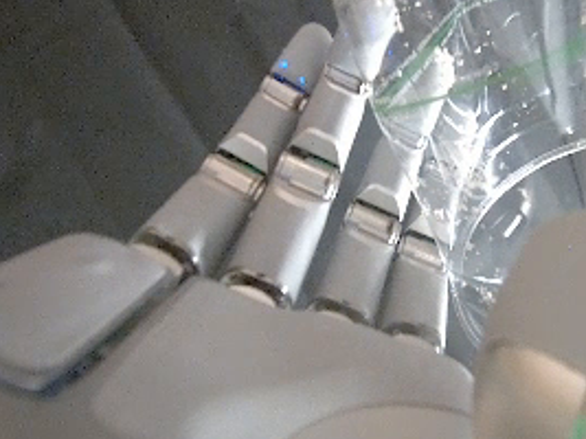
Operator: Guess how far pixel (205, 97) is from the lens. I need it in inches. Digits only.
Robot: 20.8
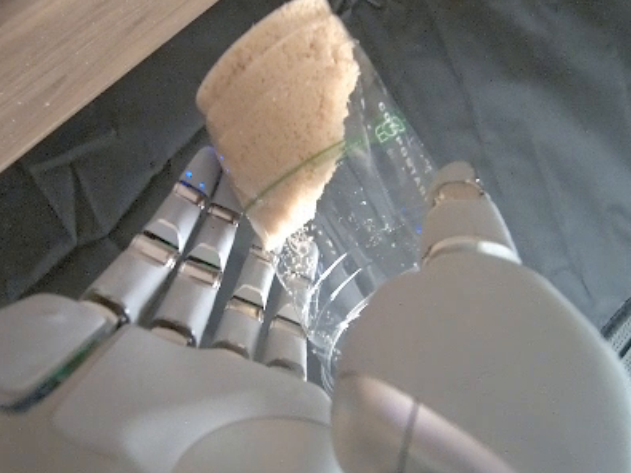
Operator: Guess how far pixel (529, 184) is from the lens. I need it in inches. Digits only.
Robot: 26.3
